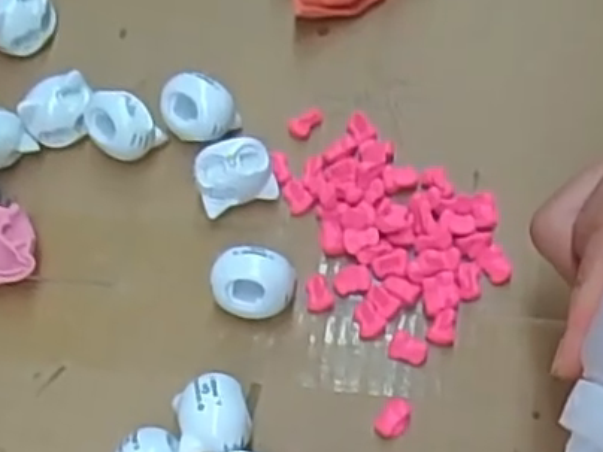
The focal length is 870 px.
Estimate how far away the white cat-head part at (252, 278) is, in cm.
27.4
